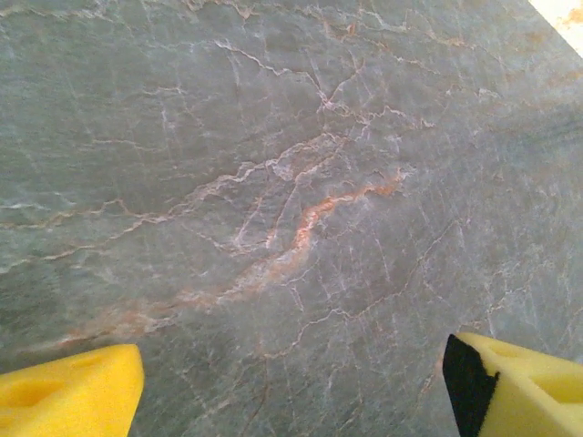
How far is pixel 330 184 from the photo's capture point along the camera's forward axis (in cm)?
16.5

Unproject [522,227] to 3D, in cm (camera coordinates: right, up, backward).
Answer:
(18.8, -0.6, -28.3)

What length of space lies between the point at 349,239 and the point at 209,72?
0.093m

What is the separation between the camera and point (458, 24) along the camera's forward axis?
275 mm

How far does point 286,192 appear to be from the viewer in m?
0.150

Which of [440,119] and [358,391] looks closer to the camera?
[358,391]

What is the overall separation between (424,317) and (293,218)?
0.319ft

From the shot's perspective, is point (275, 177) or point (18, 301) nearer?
point (18, 301)

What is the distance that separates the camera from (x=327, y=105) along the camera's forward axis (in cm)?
17.3

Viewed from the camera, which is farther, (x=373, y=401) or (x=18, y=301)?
(x=373, y=401)

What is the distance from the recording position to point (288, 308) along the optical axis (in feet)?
0.463

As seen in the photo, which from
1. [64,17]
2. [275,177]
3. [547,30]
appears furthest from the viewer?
[547,30]

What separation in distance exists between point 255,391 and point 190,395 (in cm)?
2.4

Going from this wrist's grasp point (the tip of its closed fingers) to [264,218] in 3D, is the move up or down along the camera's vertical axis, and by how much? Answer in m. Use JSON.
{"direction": "up", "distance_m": 0.035}

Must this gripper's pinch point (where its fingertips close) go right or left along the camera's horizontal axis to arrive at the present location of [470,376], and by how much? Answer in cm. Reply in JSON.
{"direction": "right", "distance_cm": 4.0}

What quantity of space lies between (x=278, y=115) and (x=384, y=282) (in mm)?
95

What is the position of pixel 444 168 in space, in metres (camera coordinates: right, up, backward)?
(0.101, 0.032, -0.227)

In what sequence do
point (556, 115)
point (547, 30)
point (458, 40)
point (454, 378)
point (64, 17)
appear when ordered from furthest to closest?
point (547, 30) → point (556, 115) → point (458, 40) → point (64, 17) → point (454, 378)

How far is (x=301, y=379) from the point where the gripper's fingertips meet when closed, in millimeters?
54

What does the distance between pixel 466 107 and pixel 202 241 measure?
0.746ft

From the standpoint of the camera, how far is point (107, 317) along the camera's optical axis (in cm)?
10.4

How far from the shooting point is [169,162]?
122mm

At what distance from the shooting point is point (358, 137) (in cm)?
18.2

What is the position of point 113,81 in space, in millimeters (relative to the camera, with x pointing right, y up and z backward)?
(-56, 45, -115)

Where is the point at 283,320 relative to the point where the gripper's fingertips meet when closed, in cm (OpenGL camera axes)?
(-0.2, -0.5, -4.5)

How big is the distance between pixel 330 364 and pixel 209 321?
58 millimetres

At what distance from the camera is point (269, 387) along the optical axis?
13.1 cm
